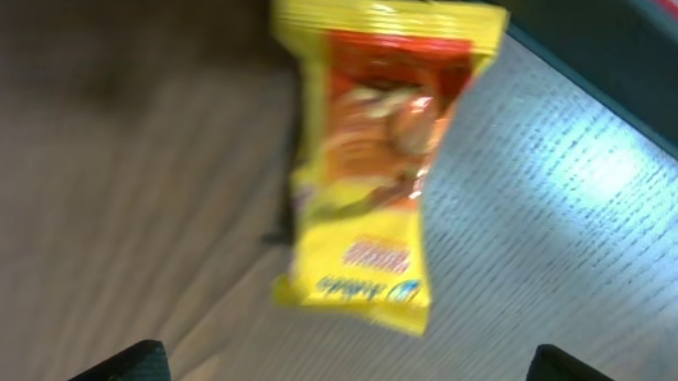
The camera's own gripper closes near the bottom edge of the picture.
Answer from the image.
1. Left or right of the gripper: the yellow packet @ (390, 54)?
right
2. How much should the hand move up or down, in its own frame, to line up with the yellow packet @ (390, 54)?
61 mm up
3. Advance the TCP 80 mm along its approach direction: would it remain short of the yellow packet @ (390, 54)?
No
